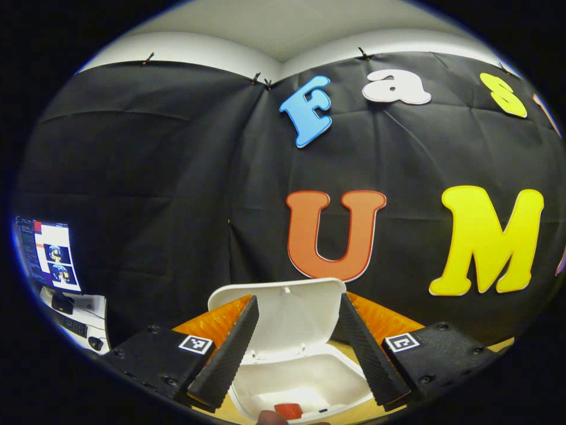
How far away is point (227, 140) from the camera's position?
767 mm

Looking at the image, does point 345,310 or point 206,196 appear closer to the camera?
point 345,310

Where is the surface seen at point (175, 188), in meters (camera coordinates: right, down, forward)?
(-0.431, -0.109, 0.665)

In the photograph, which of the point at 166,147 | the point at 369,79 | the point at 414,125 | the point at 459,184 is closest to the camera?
the point at 459,184

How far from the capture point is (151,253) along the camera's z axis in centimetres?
61.2

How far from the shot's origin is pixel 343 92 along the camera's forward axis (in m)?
0.522

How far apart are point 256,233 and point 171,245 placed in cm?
36.7

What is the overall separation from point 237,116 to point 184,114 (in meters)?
0.258

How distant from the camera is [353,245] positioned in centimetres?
43.1

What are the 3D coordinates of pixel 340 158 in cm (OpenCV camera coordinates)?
(15.6, -17.1, 48.6)

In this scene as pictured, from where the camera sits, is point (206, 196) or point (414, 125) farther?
point (206, 196)

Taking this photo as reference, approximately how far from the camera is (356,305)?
11.1cm

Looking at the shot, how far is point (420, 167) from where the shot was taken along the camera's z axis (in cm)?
33.9

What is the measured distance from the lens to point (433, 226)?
0.315m

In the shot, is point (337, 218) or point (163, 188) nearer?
point (337, 218)

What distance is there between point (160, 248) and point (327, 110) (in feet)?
2.806

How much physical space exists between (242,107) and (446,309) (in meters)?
1.157

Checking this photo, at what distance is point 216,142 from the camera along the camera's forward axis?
74.2cm

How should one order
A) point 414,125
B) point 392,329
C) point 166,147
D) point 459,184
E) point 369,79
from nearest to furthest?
1. point 392,329
2. point 459,184
3. point 414,125
4. point 369,79
5. point 166,147

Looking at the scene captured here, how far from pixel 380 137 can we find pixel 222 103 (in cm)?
73.5

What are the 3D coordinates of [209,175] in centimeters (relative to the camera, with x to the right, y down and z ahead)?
(-31.0, -17.5, 73.7)

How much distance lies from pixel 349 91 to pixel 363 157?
33.2 cm

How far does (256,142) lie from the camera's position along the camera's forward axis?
732 millimetres
